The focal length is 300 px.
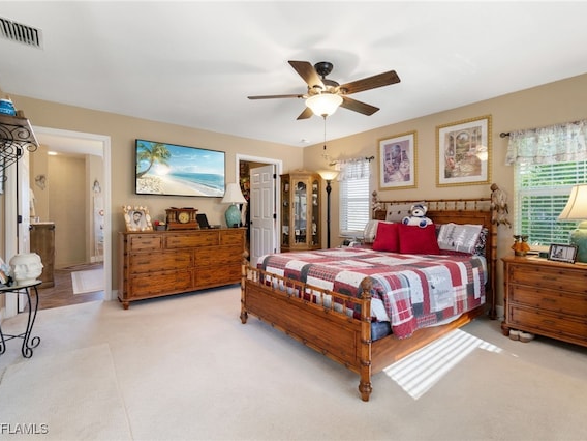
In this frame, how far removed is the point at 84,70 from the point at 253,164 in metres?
4.43

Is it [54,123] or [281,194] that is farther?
[281,194]

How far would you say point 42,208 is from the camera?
6504 mm

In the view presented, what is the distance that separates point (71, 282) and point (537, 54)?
7.34 metres

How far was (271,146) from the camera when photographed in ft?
19.6

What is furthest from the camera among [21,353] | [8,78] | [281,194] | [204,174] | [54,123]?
[281,194]

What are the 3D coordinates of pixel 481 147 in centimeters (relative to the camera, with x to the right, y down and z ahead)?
(238, -92, 374)

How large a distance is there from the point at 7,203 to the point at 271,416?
3.97 meters

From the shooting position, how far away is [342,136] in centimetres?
553

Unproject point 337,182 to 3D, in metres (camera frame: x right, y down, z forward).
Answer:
(0.84, -0.71, 5.70)

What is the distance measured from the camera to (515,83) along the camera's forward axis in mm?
3194

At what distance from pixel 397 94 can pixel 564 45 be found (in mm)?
1509

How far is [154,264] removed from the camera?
13.9ft

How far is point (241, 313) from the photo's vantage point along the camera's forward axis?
137 inches

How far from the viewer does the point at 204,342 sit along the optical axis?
9.78 ft

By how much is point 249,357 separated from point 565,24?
361cm

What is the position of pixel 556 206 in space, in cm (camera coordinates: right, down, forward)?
(284, -15, 315)

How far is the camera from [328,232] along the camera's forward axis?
5726mm

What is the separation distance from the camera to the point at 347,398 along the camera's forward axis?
2050 mm

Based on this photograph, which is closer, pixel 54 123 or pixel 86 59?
pixel 86 59

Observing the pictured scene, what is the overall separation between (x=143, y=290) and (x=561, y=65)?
17.6 feet

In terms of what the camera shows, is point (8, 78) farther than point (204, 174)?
No

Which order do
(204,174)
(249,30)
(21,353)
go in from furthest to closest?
(204,174) > (21,353) > (249,30)
